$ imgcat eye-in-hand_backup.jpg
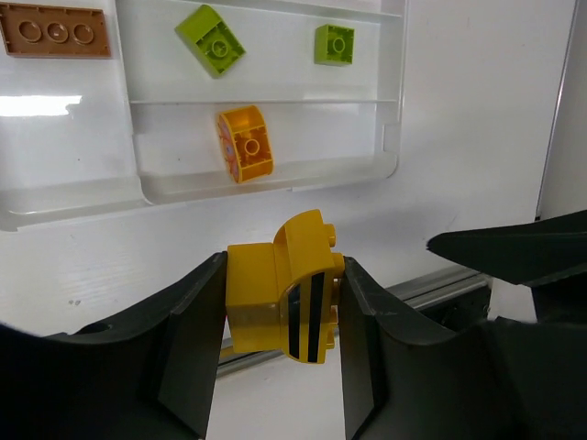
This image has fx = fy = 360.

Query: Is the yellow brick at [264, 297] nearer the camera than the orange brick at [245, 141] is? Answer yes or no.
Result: yes
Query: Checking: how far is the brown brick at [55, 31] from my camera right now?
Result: 9.9 inches
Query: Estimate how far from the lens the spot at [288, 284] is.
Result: 5.0 inches
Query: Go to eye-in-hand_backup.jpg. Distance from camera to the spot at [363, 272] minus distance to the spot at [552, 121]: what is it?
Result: -18.4 inches
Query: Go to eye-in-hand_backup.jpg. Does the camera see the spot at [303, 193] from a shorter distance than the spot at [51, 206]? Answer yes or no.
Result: no
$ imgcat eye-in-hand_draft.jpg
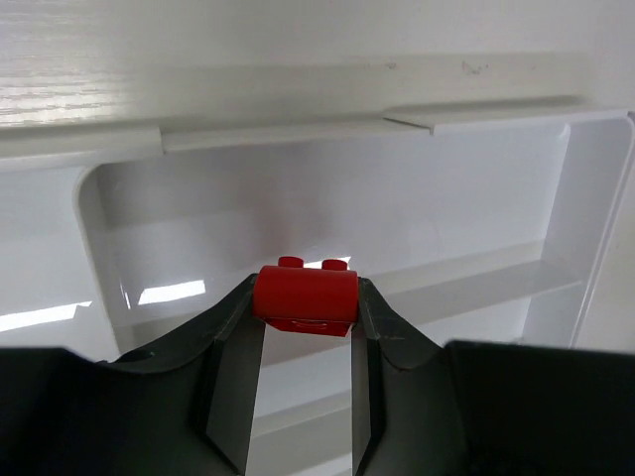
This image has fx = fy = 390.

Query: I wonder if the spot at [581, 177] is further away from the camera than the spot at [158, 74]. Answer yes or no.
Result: yes
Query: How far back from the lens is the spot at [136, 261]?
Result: 6.6 inches
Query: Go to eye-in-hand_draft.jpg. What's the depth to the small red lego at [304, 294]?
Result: 4.6 inches
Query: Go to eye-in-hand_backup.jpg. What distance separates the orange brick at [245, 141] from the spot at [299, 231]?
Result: 7.4 inches
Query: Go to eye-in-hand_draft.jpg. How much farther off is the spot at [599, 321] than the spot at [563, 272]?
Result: 3.3 inches
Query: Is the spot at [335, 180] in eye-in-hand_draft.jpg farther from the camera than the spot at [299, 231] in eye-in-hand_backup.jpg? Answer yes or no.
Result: yes
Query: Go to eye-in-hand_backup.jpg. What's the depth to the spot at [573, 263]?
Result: 7.0 inches
